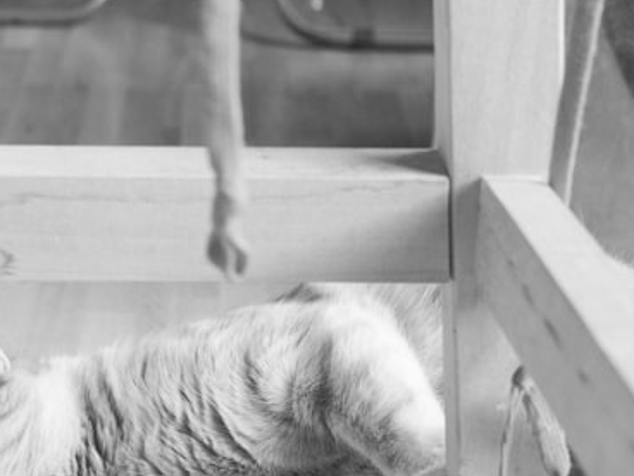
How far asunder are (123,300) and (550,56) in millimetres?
922

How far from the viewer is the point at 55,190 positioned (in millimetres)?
929

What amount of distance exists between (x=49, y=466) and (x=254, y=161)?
1.39 feet

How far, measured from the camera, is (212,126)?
50cm

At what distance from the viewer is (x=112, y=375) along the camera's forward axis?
134 cm

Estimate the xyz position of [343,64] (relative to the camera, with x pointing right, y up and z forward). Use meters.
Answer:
(0.04, 0.26, 2.75)

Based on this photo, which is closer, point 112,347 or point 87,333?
point 112,347

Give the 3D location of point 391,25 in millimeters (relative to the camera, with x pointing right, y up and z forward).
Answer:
(125, 359, 3042)

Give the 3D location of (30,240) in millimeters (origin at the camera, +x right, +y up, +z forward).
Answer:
(-151, -1, 933)

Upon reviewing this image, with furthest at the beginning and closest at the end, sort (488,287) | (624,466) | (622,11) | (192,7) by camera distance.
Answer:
1. (192,7)
2. (622,11)
3. (488,287)
4. (624,466)

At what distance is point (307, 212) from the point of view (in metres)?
0.93

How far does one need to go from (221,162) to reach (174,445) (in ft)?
2.58

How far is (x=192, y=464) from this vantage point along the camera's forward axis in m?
1.26

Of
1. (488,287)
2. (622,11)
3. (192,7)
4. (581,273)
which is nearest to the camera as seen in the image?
(581,273)

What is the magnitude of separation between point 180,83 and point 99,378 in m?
1.26

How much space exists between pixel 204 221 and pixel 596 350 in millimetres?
329

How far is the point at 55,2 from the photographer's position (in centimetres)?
313

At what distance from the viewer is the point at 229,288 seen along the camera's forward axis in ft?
5.75

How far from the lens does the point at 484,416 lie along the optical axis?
3.05ft

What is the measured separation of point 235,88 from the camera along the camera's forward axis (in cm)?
51

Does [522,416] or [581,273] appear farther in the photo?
[522,416]

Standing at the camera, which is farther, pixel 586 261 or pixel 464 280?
pixel 464 280

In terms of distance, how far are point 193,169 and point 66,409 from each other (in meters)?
0.43
